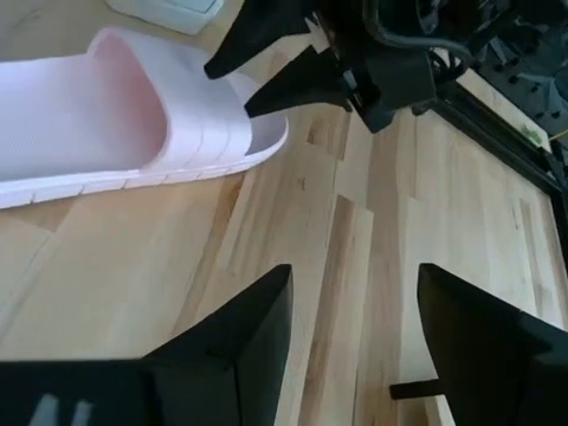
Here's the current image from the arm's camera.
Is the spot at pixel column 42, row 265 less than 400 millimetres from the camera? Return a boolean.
True
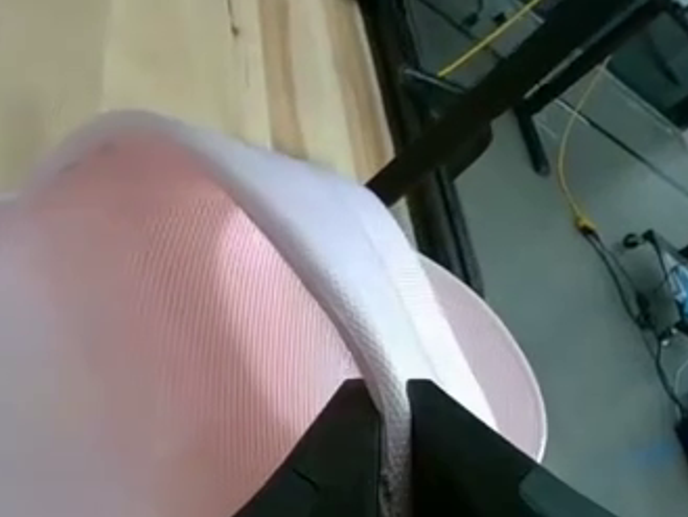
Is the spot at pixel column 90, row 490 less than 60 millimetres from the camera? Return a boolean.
False
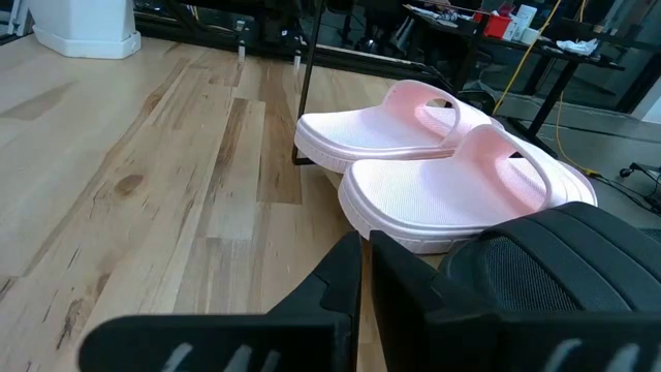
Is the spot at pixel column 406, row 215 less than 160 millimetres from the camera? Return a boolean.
False
